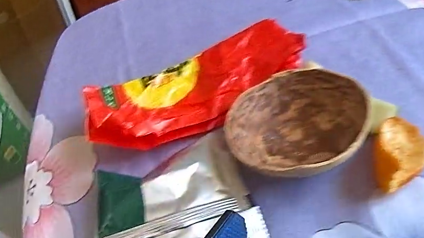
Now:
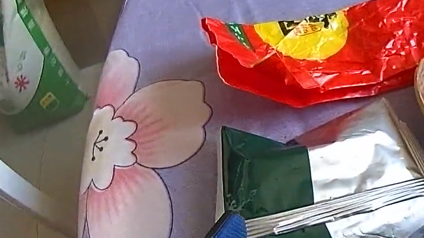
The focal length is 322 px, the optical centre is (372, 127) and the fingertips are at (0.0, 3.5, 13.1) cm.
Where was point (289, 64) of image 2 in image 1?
[135, 117]
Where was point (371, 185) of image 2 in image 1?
[187, 206]
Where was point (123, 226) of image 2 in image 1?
out of view
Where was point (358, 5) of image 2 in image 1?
[209, 49]
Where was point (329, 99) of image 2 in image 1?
[170, 140]
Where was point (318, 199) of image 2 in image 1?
[147, 219]
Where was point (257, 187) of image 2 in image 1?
[111, 213]
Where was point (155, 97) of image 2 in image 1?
[63, 150]
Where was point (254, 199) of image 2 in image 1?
[110, 221]
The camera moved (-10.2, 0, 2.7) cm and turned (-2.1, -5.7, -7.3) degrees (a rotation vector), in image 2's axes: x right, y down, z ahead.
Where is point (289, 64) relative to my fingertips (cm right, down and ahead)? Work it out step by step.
Same point in image 1: (135, 117)
Lens distortion: too large to triangulate
Depth: about 18.7 cm
Right of the camera: about -5.0 cm
Down from the camera: about -3.8 cm
Offset = (right, down, depth) - fingertips = (-5.0, -3.8, 18.7) - (0.0, 3.5, 13.1) = (-5.0, -7.3, 5.6) cm
Between the fingers? no
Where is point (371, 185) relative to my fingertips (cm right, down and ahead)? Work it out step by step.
Same point in image 1: (187, 206)
Lens distortion: too large to triangulate
Depth: about 15.5 cm
Right of the camera = (x - centre x) * depth / focal length = (371 - 372) * 15.5 / 322 = 0.0 cm
Down from the camera = (y - centre y) * depth / focal length = (185 - 127) * 15.5 / 322 = 2.8 cm
Offset = (right, down, depth) - fingertips = (0.0, 2.8, 15.5) - (0.0, 3.5, 13.1) = (0.0, -0.7, 2.4) cm
Between the fingers? no
